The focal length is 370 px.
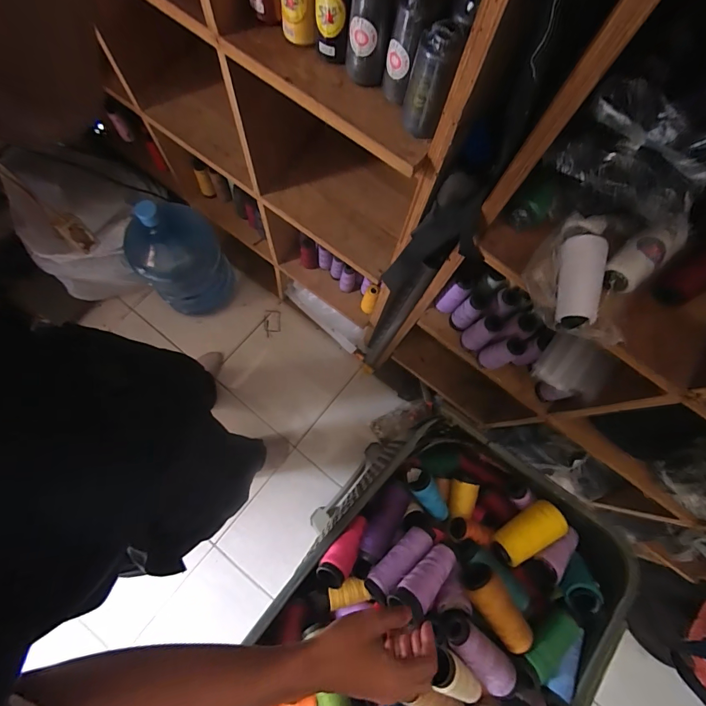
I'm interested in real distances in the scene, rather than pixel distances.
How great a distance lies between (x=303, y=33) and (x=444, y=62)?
21.7cm

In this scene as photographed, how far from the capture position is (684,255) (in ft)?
1.557

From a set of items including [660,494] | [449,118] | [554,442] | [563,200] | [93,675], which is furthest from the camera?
[554,442]

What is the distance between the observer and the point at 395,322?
3.621 feet

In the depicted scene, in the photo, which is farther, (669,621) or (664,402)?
(669,621)

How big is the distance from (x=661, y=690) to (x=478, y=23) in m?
1.712

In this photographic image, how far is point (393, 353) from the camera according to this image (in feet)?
3.526

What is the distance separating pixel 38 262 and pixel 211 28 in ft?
3.382

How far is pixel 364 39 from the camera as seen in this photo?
42.5 centimetres

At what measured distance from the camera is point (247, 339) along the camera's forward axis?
1.391 metres

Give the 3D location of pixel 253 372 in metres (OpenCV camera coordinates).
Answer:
(-0.372, 0.072, 1.387)

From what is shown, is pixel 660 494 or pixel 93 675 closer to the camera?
pixel 93 675

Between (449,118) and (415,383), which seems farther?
(415,383)

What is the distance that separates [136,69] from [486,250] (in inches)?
30.64

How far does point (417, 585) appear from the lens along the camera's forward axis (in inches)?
18.70

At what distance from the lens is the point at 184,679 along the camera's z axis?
333 millimetres

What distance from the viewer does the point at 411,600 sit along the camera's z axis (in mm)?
449

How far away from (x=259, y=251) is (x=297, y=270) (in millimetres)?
132

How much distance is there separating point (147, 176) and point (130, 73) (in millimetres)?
475

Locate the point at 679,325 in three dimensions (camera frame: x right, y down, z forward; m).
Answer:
(0.427, -0.036, 0.486)

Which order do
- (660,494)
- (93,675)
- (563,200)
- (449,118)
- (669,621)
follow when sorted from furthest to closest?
(669,621), (660,494), (563,200), (449,118), (93,675)

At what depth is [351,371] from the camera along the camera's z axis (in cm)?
137.7

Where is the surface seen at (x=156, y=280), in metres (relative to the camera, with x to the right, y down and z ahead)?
(-0.578, -0.214, 1.090)
